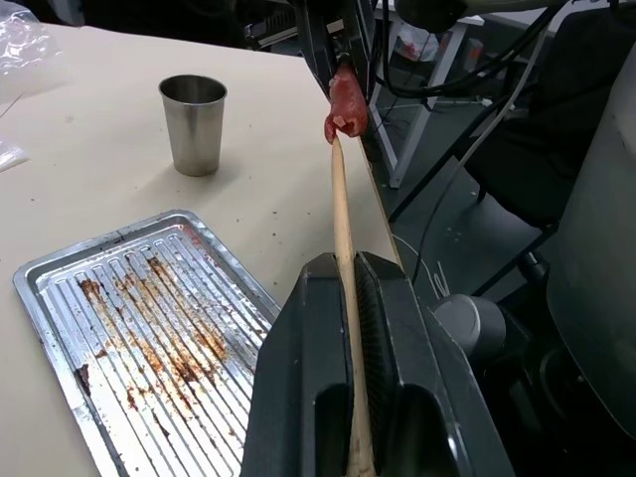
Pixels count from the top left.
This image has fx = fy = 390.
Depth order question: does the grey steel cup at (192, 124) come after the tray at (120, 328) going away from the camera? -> yep
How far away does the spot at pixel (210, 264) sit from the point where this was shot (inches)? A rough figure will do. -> 12
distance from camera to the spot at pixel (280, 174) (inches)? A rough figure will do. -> 16
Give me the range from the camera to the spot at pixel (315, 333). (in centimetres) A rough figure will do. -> 6
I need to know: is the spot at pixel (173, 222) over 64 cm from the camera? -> nope
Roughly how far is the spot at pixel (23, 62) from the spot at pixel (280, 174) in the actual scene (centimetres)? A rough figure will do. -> 34
